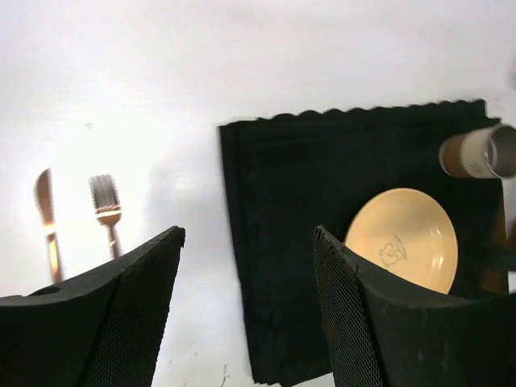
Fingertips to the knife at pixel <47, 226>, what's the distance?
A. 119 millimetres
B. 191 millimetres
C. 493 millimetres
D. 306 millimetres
D. 306 millimetres

